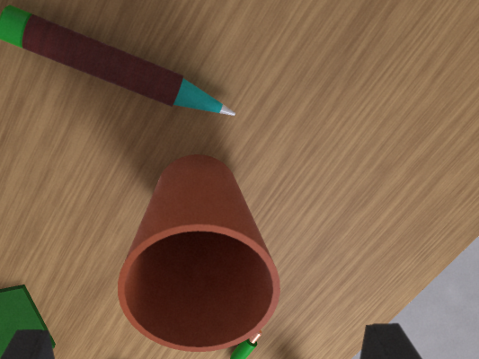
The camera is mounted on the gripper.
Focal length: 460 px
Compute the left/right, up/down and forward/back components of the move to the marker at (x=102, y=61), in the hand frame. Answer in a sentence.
For the jaws to reach the marker at (x=102, y=61), they need to travel 49mm to the left, 58mm up and 131mm forward.

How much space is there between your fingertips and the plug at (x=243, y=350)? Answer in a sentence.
The gap between the jaw tips and the plug at (x=243, y=350) is about 207mm.

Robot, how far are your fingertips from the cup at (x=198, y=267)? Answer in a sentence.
From the fingertips, the distance to the cup at (x=198, y=267) comes to 119mm.

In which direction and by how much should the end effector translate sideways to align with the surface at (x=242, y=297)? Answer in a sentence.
Taken left-right from the claw, the surface at (x=242, y=297) is located 19mm to the right.

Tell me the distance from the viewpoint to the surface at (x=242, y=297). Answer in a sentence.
The estimated depth of the surface at (x=242, y=297) from the camera is 223mm.

